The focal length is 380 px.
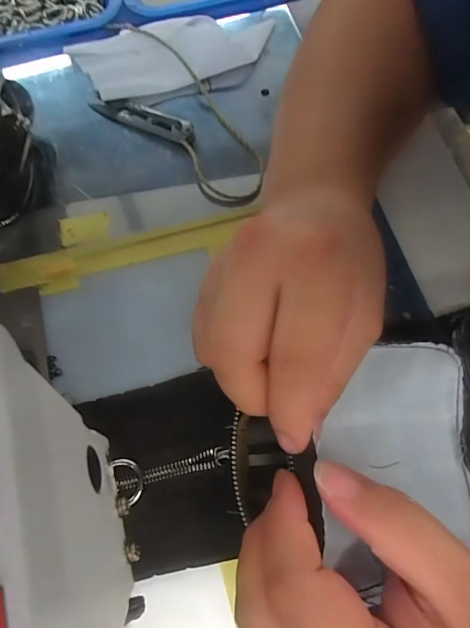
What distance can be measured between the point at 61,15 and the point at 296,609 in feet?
1.731

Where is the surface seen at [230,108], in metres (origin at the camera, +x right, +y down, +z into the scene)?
(-0.008, -0.177, 0.351)

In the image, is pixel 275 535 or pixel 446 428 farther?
pixel 446 428

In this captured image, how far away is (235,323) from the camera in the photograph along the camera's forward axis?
14.8cm

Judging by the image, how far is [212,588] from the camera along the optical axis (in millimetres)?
217

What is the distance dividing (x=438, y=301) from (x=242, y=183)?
0.177 meters

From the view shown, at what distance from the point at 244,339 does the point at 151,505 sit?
14.8cm

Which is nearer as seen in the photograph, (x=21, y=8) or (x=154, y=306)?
(x=154, y=306)

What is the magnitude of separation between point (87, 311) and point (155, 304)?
51mm

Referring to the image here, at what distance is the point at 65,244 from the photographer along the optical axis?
0.295 metres

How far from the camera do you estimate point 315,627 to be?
0.121m

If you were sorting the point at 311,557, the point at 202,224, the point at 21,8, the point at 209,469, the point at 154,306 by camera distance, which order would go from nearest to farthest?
the point at 311,557 → the point at 209,469 → the point at 154,306 → the point at 202,224 → the point at 21,8

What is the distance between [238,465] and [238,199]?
208mm

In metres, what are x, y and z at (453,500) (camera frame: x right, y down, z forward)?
(0.121, 0.106, 0.221)

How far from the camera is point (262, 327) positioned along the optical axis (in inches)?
5.72

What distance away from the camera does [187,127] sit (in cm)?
32.7

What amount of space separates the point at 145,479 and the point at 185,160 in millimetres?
252

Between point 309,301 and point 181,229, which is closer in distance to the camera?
point 309,301

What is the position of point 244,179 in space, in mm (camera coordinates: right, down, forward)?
(5, -107, 321)

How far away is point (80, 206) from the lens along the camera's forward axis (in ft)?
1.015

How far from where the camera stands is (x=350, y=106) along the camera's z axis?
0.274 m

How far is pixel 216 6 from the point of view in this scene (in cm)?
39.1

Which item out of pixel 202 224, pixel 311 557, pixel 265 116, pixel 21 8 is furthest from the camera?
pixel 21 8
